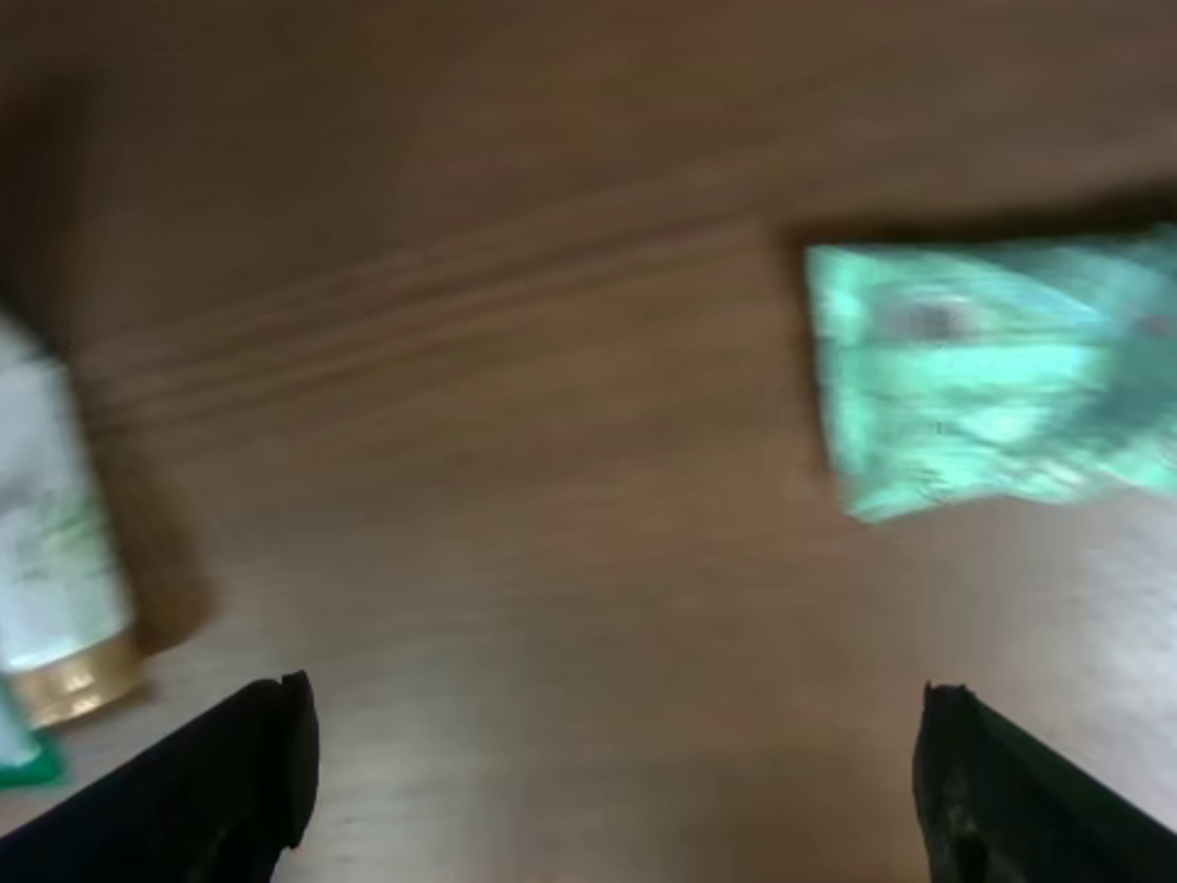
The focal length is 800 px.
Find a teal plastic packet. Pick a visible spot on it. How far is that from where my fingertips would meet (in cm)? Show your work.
Where the fingertips would meet: at (592, 730), depth ~ 9.5 cm
Teal plastic packet: at (1055, 369), depth ~ 21.6 cm
Ahead = object depth - fingertip depth = 21.6 - 9.5 = 12.1 cm
Right of the fingertips ~ 12.6 cm
Down from the fingertips ~ -5.4 cm
Distance = sqrt(ahead**2 + right**2 + down**2) = sqrt(12.1**2 + 12.6**2 + (-5.4)**2) = 18.3 cm
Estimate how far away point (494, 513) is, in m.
0.301
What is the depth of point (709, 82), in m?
0.244
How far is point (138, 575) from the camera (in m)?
0.350
